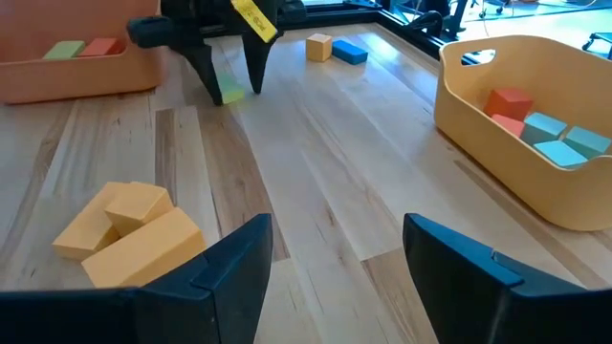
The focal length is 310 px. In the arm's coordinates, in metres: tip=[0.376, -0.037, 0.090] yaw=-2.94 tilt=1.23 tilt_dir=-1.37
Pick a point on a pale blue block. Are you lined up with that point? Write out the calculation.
Pale blue block: pixel (589, 143)
Spot straight below the gripper: (327, 343)
Gap right in the picture ≈ 0.230 m
Gap up in the picture ≈ 0.151 m
Picture right, in the arm's axes = (cos(yaw), sin(yaw)) = (cos(-2.94), sin(-2.94)) = (-0.980, -0.200)
Picture up, in the arm's axes = (-sin(yaw), cos(yaw)) = (0.200, -0.980)
Move = gap right × picture right + gap up × picture up = 0.230 × (-0.980, -0.200) + 0.151 × (0.200, -0.980) = (-0.195, -0.194) m
New position = tip + move = (0.376, -0.037) + (-0.195, -0.194) = (0.181, -0.231) m
Distance to move = √((-0.195)² + (-0.194)²) = 0.275 m
Lined up (within 0.02 m)? 0.275 ≥ 0.02, so no
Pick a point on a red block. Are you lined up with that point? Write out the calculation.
Red block: pixel (511, 101)
Spot straight below the gripper: (327, 343)
Gap right in the picture ≈ 0.197 m
Gap up in the picture ≈ 0.225 m
Picture right, in the arm's axes = (cos(yaw), sin(yaw)) = (cos(-2.94), sin(-2.94)) = (-0.980, -0.200)
Picture up, in the arm's axes = (-sin(yaw), cos(yaw)) = (0.200, -0.980)
Move = gap right × picture right + gap up × picture up = 0.197 × (-0.980, -0.200) + 0.225 × (0.200, -0.980) = (-0.148, -0.260) m
New position = tip + move = (0.376, -0.037) + (-0.148, -0.260) = (0.228, -0.297) m
Distance to move = √((-0.148)² + (-0.260)²) = 0.299 m
Lined up (within 0.02 m)? 0.299 ≥ 0.02, so no
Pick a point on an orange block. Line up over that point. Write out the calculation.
Orange block: pixel (102, 47)
Spot straight below the gripper: (327, 343)
Gap right in the picture ≈ -0.283 m
Gap up in the picture ≈ 0.337 m
Picture right, in the arm's axes = (cos(yaw), sin(yaw)) = (cos(-2.94), sin(-2.94)) = (-0.980, -0.200)
Picture up, in the arm's axes = (-sin(yaw), cos(yaw)) = (0.200, -0.980)
Move = gap right × picture right + gap up × picture up = -0.283 × (-0.980, -0.200) + 0.337 × (0.200, -0.980) = (0.345, -0.274) m
New position = tip + move = (0.376, -0.037) + (0.345, -0.274) = (0.721, -0.311) m
Distance to move = √(0.345² + (-0.274)²) = 0.441 m
Lined up already (within 0.02 m)? 0.441 ≥ 0.02, so no
